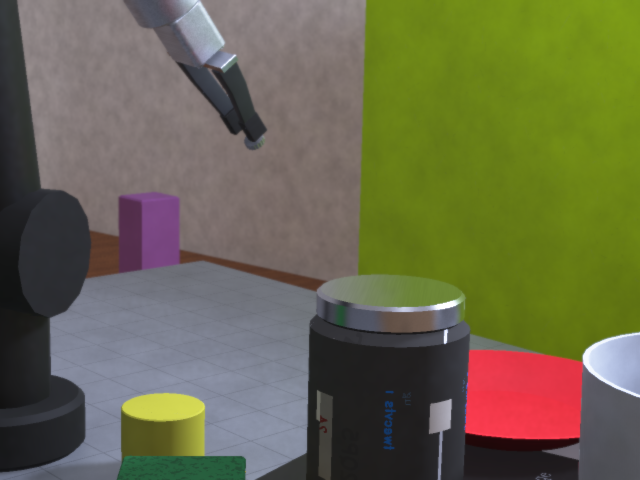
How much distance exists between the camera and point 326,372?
24.53 inches

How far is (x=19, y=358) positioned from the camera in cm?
73.4

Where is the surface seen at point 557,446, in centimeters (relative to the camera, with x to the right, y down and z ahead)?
(15.8, 13.7, 77.4)

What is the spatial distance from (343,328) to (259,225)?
3897 millimetres

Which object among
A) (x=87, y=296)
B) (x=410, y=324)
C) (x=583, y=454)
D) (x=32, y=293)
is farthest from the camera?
(x=87, y=296)

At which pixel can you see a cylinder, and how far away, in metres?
(163, 426), 0.695 metres

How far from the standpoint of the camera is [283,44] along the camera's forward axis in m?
4.30

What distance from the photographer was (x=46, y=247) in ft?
2.36

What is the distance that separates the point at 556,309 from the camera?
4.348 feet

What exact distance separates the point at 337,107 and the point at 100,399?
336.8 cm

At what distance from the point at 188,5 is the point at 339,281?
0.40 metres

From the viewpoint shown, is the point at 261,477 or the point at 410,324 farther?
the point at 261,477

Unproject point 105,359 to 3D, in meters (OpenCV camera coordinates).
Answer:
(-0.178, 0.099, 0.965)

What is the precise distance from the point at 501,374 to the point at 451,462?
0.29 m

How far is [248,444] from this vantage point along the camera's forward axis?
781 millimetres

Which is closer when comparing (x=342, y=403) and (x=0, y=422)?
(x=342, y=403)

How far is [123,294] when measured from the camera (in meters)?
1.19

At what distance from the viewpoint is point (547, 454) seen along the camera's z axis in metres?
0.77
